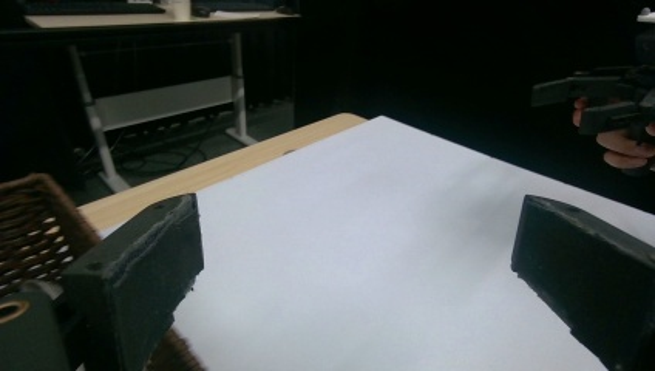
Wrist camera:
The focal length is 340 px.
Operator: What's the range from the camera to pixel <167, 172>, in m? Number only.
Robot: 1.78
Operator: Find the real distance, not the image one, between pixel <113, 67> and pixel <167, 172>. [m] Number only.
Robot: 0.59
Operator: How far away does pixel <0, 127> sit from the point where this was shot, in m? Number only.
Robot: 1.17
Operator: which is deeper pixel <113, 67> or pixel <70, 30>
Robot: pixel <113, 67>
